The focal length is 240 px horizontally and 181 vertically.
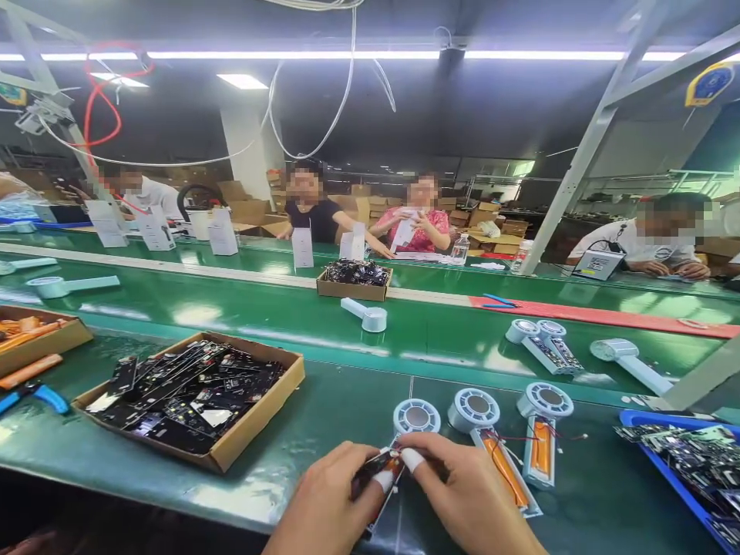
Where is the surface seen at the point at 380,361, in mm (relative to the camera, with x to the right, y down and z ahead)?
(21, 218, 472)

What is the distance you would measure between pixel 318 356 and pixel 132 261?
3.190 ft

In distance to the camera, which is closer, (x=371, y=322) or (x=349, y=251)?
(x=371, y=322)

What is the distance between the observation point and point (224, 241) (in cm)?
103.2

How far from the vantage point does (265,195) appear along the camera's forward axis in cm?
542.5

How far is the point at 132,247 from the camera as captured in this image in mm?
1282

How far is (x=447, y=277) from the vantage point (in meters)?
1.215

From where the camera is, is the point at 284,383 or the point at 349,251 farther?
the point at 349,251

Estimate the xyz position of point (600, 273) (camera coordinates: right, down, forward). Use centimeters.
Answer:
(104.3, -2.3, 104.4)

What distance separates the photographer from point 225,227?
1025 mm

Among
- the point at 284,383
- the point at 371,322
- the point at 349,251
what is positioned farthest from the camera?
the point at 349,251

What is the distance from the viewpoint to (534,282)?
3.727ft

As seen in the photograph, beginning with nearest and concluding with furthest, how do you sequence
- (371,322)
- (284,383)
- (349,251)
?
1. (284,383)
2. (371,322)
3. (349,251)

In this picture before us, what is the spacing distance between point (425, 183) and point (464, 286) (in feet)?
2.427

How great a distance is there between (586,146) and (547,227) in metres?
0.330

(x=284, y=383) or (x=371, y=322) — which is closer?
(x=284, y=383)

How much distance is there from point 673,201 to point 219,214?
1.950 m

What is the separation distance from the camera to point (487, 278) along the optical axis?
3.776 feet

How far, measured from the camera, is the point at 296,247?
0.920 m

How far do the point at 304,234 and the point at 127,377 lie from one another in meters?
0.704

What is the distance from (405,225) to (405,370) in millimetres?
828

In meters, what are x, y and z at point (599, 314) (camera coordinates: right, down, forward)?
(0.733, 0.155, 0.738)

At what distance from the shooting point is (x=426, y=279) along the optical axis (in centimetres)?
124.8
